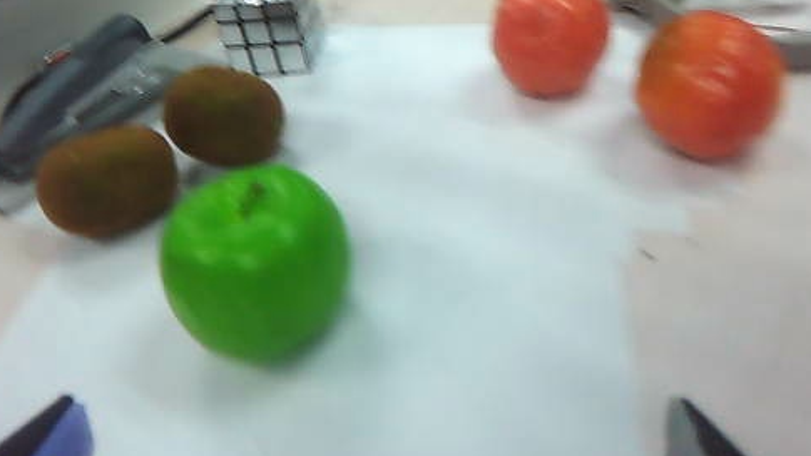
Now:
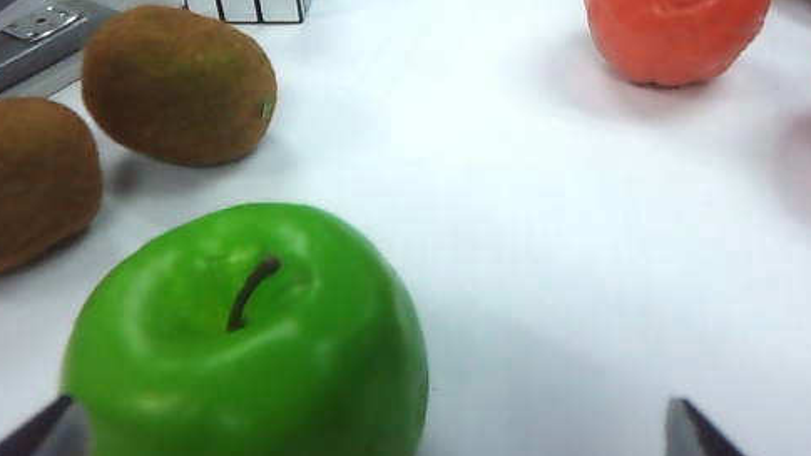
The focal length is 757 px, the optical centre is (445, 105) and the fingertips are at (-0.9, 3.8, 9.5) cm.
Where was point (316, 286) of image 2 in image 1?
[283, 199]
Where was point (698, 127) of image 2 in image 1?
[563, 122]
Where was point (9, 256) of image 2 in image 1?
[125, 217]
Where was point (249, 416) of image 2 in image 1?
[249, 257]
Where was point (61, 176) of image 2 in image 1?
[154, 170]
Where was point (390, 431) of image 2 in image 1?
[324, 271]
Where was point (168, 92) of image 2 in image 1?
[216, 120]
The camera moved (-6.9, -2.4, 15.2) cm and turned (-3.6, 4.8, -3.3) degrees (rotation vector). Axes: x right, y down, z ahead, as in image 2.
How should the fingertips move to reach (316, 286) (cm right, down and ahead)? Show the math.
Match in image 1: (283, 199)
Lens distortion: small
With the camera's turn undone = (283, 199) rotated by (3.6, -4.8, 3.3) degrees = (213, 141)
Parallax in y = 141 − 286 = -145 px
Pixels from centre = 141 − 105 = 36 px
Depth = (focal length × move down − pixels from centre × move ahead) ÷ parallax = (757 × (-2.4) − 36 × 15.2) ÷ (-145) = (-1816.8 − 547.2) ÷ (-145) = -2364 ÷ (-145) = 16.3 cm
Right of the camera = (x − centre x) × depth ÷ focal length = (316 − 445) × 16.3 ÷ 757 = -2.8 cm
Down from the camera = (y − centre y) × depth ÷ focal length = (286 − 105) × 16.3 ÷ 757 = 3.9 cm
From the fingertips = (right, down, depth) − fingertips = (-2.8, 3.9, 16.3) − (-0.9, 3.8, 9.5) = (-1.9, 0.1, 6.8) cm
Is that point where the fingertips would close? no
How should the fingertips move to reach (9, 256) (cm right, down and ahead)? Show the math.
Match in image 1: (125, 217)
Lens distortion: small
With the camera's turn undone = (125, 217) rotated by (3.6, -4.8, 3.3) degrees = (45, 151)
Parallax in y = 151 − 256 = -105 px
Pixels from centre = 151 − 105 = 46 px
Depth = (focal length × move down − pixels from centre × move ahead) ÷ parallax = (757 × (-2.4) − 46 × 15.2) ÷ (-105) = (-1816.8 − 699.2) ÷ (-105) = -2516 ÷ (-105) = 24.0 cm
Right of the camera = (x − centre x) × depth ÷ focal length = (9 − 445) × 24.0 ÷ 757 = -13.8 cm
Down from the camera = (y − centre y) × depth ÷ focal length = (256 − 105) × 24.0 ÷ 757 = 4.8 cm
From the fingertips = (right, down, depth) − fingertips = (-13.8, 4.8, 24.0) − (-0.9, 3.8, 9.5) = (-12.9, 1.0, 14.5) cm
Is that point where the fingertips would close? no
